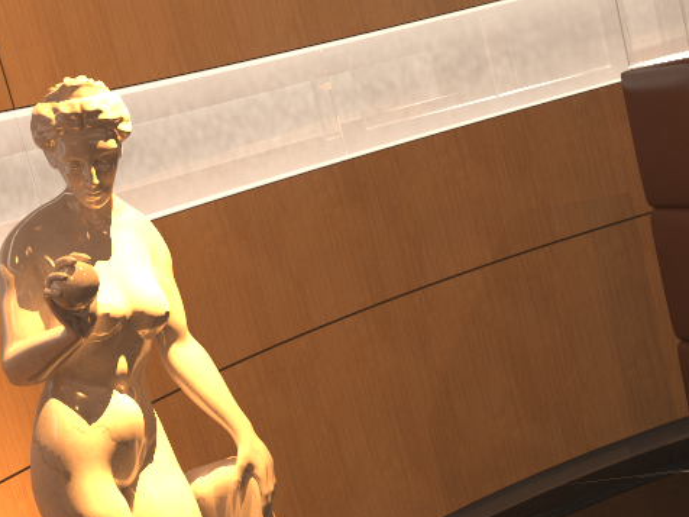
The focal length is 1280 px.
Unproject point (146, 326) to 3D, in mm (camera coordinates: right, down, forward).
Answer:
(-431, 148, 2781)

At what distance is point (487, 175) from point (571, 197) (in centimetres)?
37

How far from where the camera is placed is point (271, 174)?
4289 mm

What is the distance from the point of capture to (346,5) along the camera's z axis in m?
4.53

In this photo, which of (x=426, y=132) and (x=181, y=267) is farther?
(x=426, y=132)

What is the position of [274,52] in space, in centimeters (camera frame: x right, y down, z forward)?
(-24, -68, 433)

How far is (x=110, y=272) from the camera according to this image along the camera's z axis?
2753 mm

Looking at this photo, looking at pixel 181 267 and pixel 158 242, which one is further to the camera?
pixel 181 267

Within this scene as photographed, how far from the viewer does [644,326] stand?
509 cm

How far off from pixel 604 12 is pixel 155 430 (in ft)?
9.33

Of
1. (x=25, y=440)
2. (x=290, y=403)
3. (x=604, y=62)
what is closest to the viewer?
(x=25, y=440)

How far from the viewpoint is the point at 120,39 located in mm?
3888

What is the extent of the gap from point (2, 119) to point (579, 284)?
2.43 metres

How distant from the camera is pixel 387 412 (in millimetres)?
4539

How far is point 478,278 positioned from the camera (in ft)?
15.7

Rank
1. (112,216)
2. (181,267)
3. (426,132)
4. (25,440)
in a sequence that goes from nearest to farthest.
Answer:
(112,216)
(25,440)
(181,267)
(426,132)

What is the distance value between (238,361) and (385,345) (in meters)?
0.66

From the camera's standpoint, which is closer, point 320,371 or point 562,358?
point 320,371

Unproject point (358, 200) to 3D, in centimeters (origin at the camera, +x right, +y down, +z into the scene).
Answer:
(5, -20, 452)

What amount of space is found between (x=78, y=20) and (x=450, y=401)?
1.93 metres

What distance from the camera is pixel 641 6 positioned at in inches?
172

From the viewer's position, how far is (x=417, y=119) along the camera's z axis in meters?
4.68

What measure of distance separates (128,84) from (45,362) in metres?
1.52
